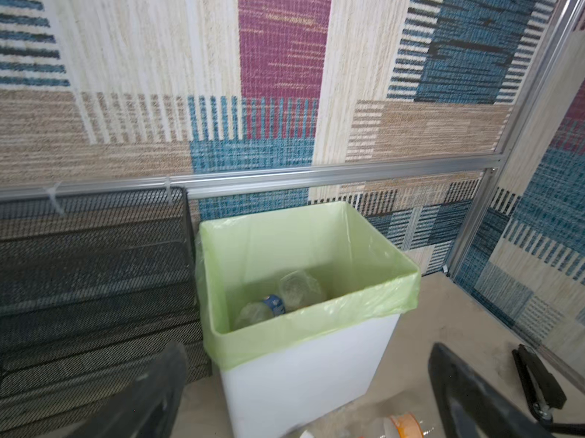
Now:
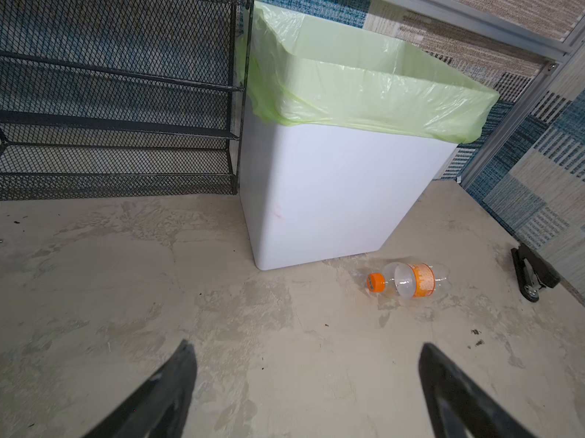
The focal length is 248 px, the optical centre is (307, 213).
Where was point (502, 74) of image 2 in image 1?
[449, 184]
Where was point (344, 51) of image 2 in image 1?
[294, 225]
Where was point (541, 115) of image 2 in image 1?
[499, 207]
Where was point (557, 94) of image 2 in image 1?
[506, 190]
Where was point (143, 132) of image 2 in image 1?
[127, 328]
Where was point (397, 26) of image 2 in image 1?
[339, 186]
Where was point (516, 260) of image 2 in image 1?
[519, 366]
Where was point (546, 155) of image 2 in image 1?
[516, 245]
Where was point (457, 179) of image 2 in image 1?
[443, 269]
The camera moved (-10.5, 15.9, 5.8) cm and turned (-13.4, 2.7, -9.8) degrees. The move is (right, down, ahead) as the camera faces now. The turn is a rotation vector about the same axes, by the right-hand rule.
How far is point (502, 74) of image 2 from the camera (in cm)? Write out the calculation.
In image 1: (449, 184)
Lens distortion: small, but non-square pixels can throw off triangulation
Depth ≈ 61.7 cm
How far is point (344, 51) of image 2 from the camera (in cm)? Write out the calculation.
In image 1: (294, 225)
Lens distortion: small, but non-square pixels can throw off triangulation
Depth ≈ 41.7 cm
